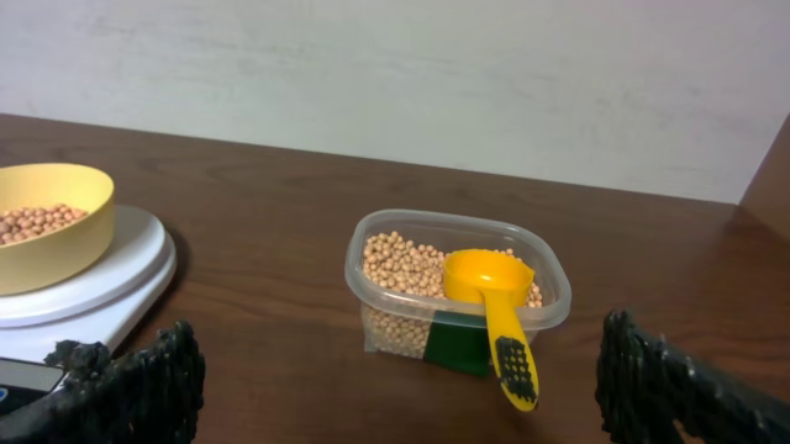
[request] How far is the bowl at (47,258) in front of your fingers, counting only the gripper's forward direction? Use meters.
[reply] Along the tool axis, the bowl at (47,258) sits beyond the tool tip by 0.143 m.
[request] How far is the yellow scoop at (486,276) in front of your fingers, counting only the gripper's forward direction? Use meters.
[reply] Along the tool axis, the yellow scoop at (486,276) sits beyond the tool tip by 0.184 m.
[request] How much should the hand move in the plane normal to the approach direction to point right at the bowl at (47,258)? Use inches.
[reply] The sideways and vertical offset from the gripper's axis to the bowl at (47,258) is 8.5 in to the left and 2.1 in down.
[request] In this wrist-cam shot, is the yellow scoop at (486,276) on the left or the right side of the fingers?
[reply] The lateral correction needed for the yellow scoop at (486,276) is to the right.
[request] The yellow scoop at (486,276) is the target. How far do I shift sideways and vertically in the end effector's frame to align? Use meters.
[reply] In the gripper's own frame, pointing the fingers straight at the yellow scoop at (486,276) calls for a shift of 0.070 m to the right and 0.092 m down.
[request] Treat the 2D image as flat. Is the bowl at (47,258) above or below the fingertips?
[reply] The bowl at (47,258) appears above the fingertips in the 2D image.
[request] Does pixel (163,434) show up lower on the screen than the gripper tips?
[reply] Yes.
